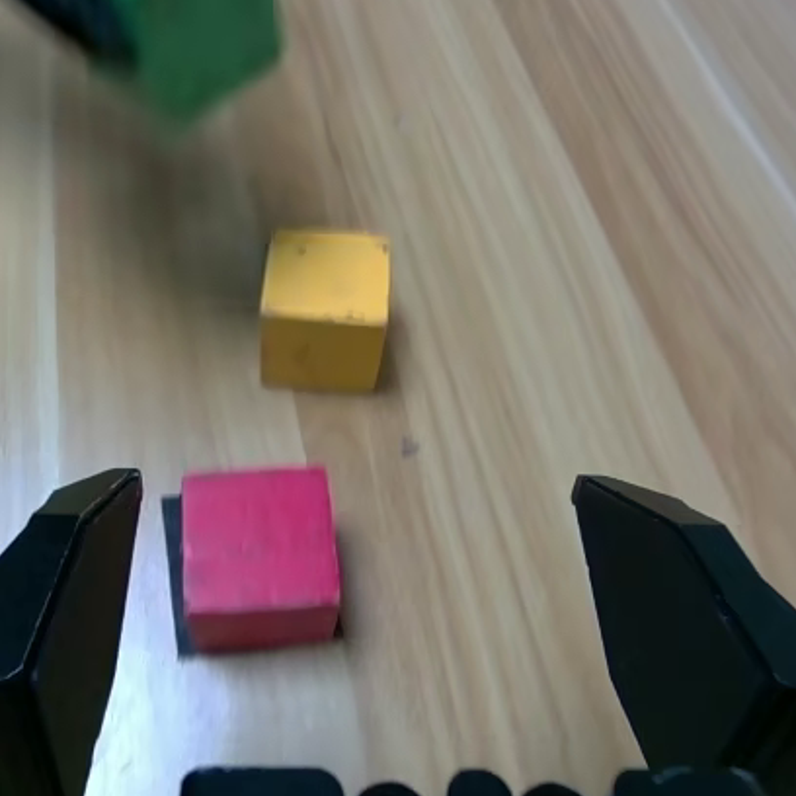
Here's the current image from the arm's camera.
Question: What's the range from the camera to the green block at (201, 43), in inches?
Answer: 7.3 inches

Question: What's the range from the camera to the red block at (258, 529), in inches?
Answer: 8.0 inches

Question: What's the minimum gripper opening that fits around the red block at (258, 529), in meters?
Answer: 0.040 meters

